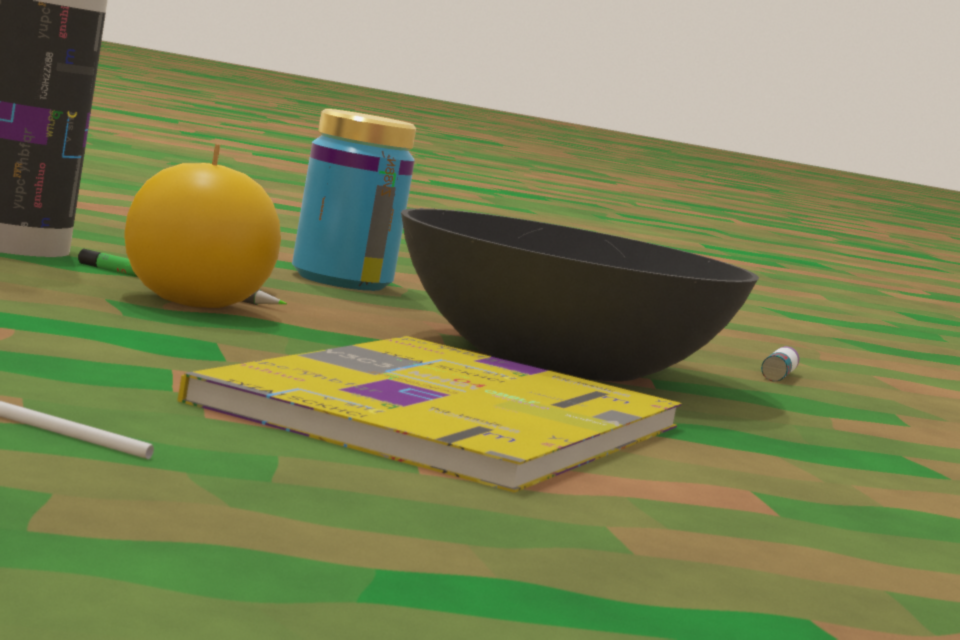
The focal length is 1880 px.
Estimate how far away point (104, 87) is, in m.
2.769
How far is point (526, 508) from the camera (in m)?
0.620
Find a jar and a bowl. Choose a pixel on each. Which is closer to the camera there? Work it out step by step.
Jar: pixel (354, 201), depth ~ 106.0 cm
Bowl: pixel (570, 294), depth ~ 85.5 cm
Compare the depths: 85.5 < 106.0
Closer: bowl
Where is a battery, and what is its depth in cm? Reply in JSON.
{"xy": [780, 364], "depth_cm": 100.9}
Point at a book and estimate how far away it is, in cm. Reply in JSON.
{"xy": [436, 408], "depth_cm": 70.6}
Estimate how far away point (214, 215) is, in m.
0.873
